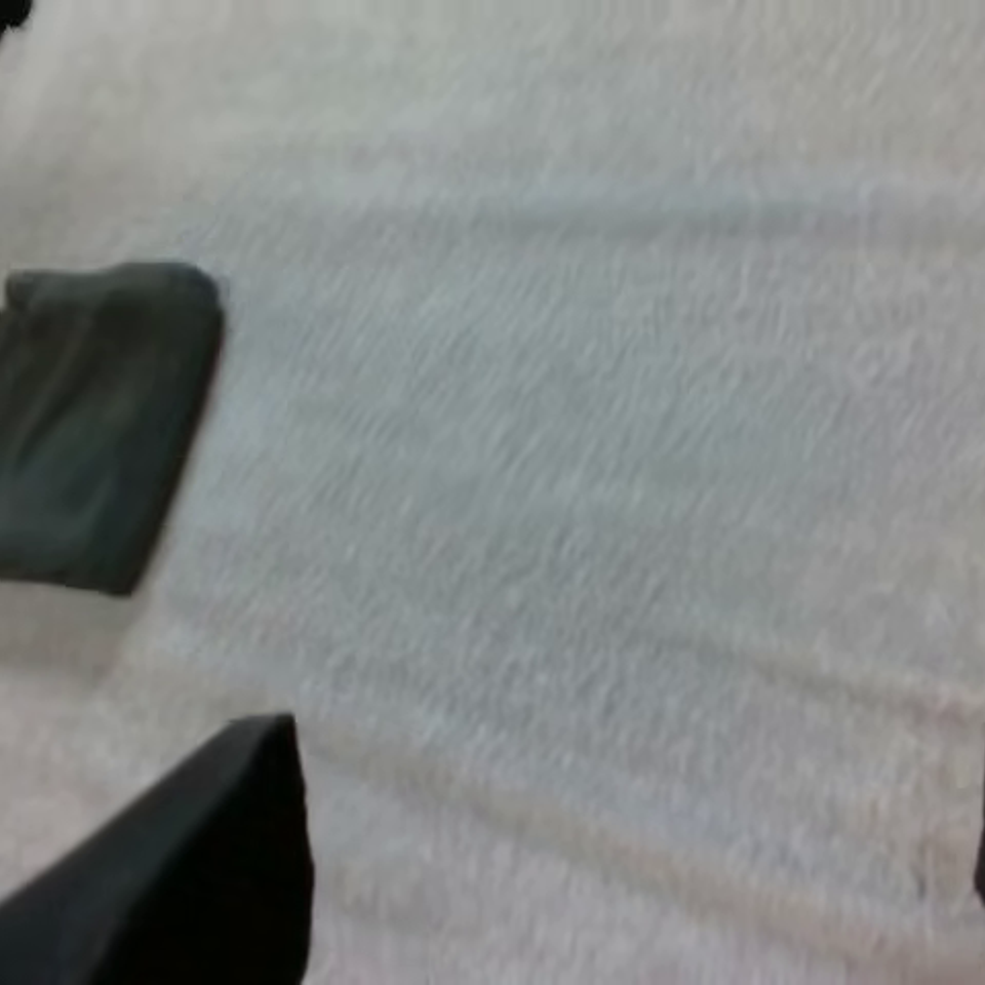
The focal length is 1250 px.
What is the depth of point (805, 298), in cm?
41.8
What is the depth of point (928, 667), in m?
0.367
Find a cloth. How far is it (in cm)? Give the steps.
Location: (50, 477)
Opposite edges: (8, 577), (114, 269)
Size in pixels = √((114 - 8)² + (577 - 269)²) = 326 px
True size ≈ 14.9 cm
Depth = focal length · true size / size in pixels = 1250 · 14.9 / 326 = 57.1 cm
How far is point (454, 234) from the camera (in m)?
0.495
